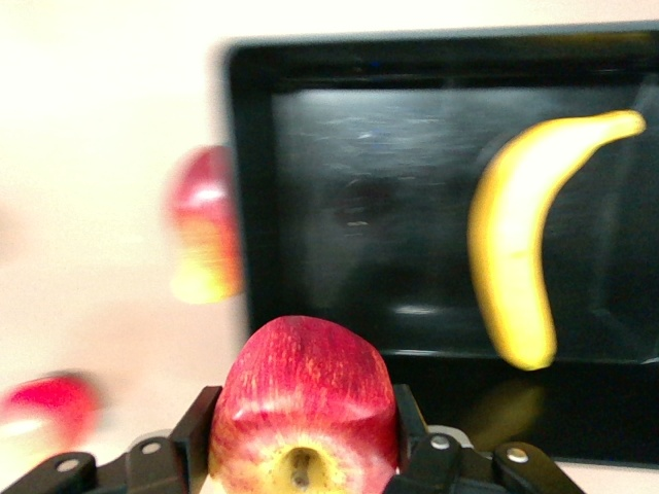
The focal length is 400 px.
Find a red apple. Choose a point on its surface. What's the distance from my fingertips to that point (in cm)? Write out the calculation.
Where the fingertips would meet: pixel (307, 402), depth ≈ 16.4 cm
Red apple: pixel (305, 417), depth ≈ 12.0 cm
Forward = object depth - fingertip depth = 12.0 - 16.4 = -4.4 cm
Right of the fingertips ≈ 0.2 cm
Down from the fingertips ≈ -1.2 cm
Distance = √(forward² + right² + down²) = √((-4.4)² + 0.2² + (-1.2)²) = 4.6 cm
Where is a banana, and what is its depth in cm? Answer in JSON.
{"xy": [518, 187], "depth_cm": 25.4}
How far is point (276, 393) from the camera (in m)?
0.122
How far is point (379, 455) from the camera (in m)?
0.126
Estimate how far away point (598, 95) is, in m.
0.263
